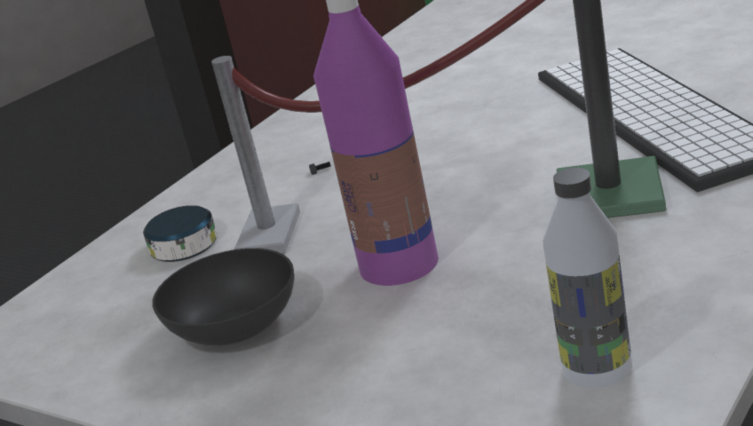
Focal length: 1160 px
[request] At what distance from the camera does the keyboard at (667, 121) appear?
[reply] 4.7 feet
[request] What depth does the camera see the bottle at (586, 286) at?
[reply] 3.2 feet
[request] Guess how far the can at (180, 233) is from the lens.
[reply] 4.5 feet
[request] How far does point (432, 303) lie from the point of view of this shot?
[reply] 3.9 feet
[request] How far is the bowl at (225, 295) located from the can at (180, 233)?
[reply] 0.5 feet
